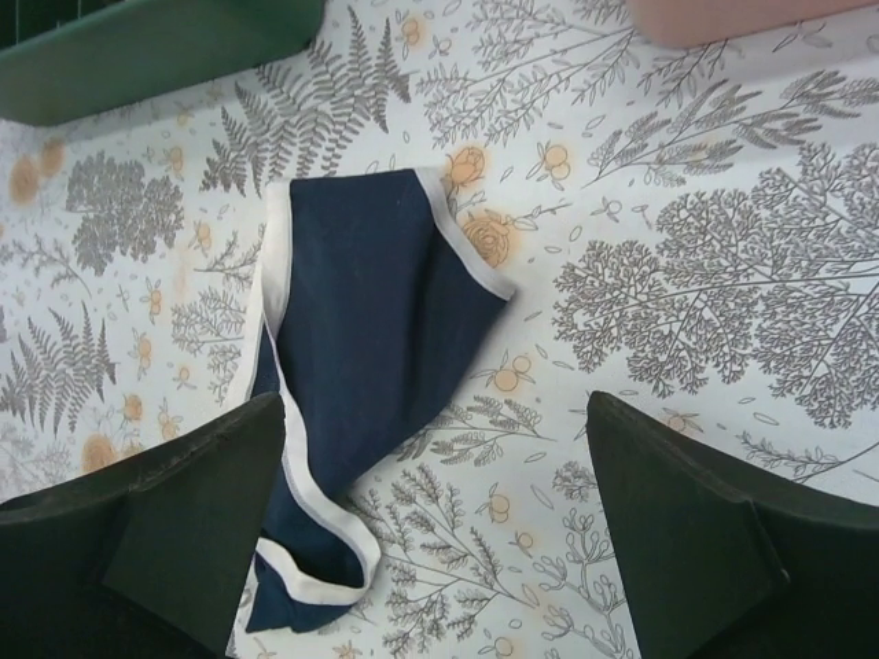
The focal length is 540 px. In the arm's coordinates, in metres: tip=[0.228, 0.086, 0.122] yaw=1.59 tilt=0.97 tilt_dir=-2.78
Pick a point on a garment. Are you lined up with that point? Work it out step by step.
Garment: pixel (377, 302)
Spot straight below the gripper: (543, 380)
Offset right in the picture ≈ -0.073 m
Offset up in the picture ≈ 0.036 m
Picture right, in the arm's axes = (cos(yaw), sin(yaw)) = (cos(1.59), sin(1.59)) = (-0.019, 1.000)
Picture up, in the arm's axes = (-sin(yaw), cos(yaw)) = (-1.000, -0.019)
Move = offset right · picture right + offset up · picture up = -0.073 · (-0.019, 1.000) + 0.036 · (-1.000, -0.019) = (-0.035, -0.074) m
Goal = tip + move = (0.228, 0.086) + (-0.035, -0.074) = (0.193, 0.012) m
Distance to move = √((-0.035)² + (-0.074)²) = 0.082 m
Lined up (within 0.02 m)? 0.082 ≥ 0.02, so no
